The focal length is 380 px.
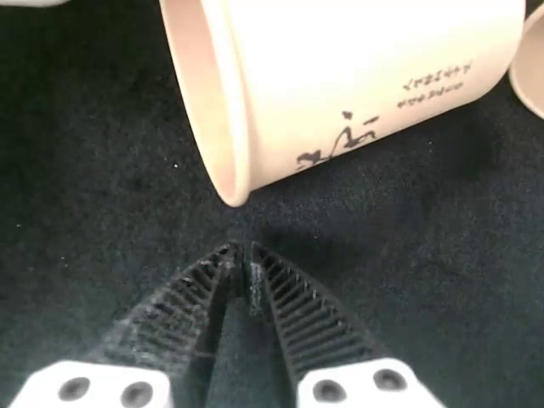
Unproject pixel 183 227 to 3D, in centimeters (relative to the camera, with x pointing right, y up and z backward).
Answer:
(-3.5, -1.2, -16.2)

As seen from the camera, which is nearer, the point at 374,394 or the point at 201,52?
the point at 374,394

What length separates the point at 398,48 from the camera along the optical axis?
0.103 meters

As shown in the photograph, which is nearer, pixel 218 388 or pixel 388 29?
pixel 388 29

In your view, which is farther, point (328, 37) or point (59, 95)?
point (59, 95)

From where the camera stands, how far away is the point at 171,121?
16.6 centimetres

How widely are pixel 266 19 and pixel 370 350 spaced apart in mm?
79

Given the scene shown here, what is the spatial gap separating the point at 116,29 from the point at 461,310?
0.615 feet

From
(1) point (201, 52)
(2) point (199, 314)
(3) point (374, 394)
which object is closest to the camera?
(3) point (374, 394)

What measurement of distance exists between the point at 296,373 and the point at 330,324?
0.056 feet

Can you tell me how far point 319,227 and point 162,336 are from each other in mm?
85

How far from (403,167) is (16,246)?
0.533 feet

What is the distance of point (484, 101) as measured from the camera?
0.540ft

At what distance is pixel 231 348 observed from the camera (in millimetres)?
154

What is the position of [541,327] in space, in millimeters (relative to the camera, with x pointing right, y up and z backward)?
(113, -53, -158)

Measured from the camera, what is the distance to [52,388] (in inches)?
2.95

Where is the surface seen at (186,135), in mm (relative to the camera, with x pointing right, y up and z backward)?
(-34, 27, -165)

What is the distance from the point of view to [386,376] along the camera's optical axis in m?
0.081

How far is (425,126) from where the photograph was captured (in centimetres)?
16.3

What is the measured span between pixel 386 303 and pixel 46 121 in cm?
16.0

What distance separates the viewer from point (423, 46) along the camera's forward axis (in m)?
0.106

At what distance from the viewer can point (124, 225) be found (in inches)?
6.36

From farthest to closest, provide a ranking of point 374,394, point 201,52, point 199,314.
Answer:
point 201,52
point 199,314
point 374,394
